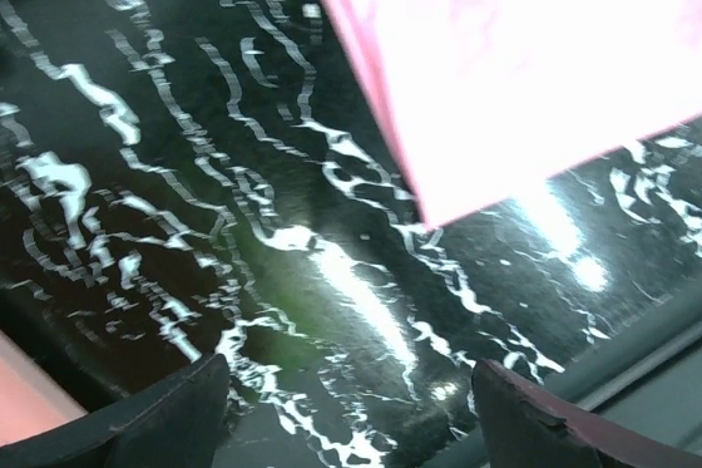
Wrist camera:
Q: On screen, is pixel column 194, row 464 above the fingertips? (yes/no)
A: No.
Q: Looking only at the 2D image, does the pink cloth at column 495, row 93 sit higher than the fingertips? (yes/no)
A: Yes.
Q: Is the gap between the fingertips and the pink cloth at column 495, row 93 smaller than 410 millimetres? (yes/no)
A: Yes.
